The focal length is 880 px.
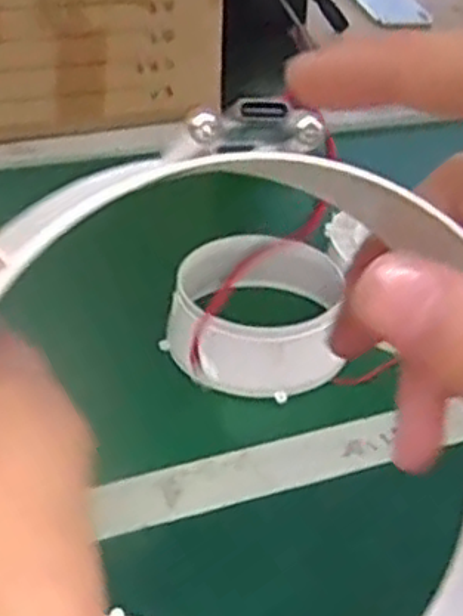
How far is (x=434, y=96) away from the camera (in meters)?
0.17

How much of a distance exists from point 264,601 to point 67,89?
549 millimetres

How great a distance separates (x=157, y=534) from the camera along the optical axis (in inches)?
18.75

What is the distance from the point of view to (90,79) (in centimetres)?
82.6

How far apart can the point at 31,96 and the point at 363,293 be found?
28.07 inches

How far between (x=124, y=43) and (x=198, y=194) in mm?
256

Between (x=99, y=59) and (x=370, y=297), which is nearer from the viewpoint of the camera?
(x=370, y=297)

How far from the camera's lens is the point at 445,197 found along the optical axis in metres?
0.20

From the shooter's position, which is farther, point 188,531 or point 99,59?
point 99,59

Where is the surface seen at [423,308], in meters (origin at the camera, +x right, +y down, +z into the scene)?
(0.033, 0.000, 0.150)

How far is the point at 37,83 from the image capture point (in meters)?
0.81

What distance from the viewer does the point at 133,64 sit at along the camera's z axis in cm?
83.1

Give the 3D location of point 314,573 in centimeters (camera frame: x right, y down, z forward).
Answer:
(4.0, 12.9, 41.7)

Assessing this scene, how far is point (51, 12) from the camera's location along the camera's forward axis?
2.565 ft

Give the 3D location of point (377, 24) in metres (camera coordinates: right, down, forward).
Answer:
(0.184, -0.351, 1.122)

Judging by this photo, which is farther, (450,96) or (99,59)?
(99,59)

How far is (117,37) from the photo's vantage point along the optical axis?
813 millimetres

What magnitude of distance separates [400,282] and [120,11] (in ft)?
2.31

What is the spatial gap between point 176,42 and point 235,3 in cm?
21.7

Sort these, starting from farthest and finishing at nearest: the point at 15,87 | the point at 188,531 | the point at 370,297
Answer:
1. the point at 15,87
2. the point at 188,531
3. the point at 370,297

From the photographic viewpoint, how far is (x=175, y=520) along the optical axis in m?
0.48

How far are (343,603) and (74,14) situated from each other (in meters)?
0.58

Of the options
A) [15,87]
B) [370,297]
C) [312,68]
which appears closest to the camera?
[370,297]
